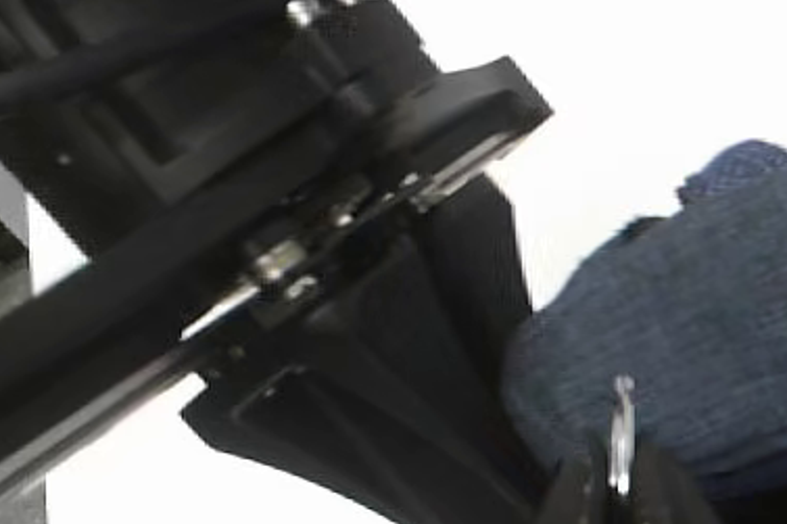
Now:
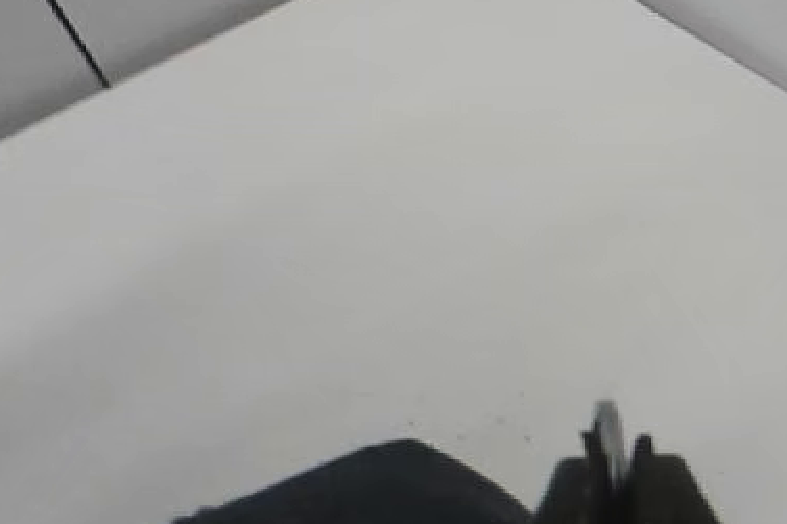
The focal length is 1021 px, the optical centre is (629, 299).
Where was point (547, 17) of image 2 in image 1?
out of view
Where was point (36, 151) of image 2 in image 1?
out of view
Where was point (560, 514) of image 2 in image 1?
on the gripper
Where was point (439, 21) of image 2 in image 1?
out of view
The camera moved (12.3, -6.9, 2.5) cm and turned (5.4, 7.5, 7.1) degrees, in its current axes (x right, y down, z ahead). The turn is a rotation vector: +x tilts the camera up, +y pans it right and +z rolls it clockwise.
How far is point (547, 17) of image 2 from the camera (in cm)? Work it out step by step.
Match in image 1: out of view, so can't triangulate
Estimated depth ≈ 63.9 cm
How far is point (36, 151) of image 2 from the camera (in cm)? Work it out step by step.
Match in image 1: out of view, so can't triangulate
Estimated depth ≈ 64.5 cm
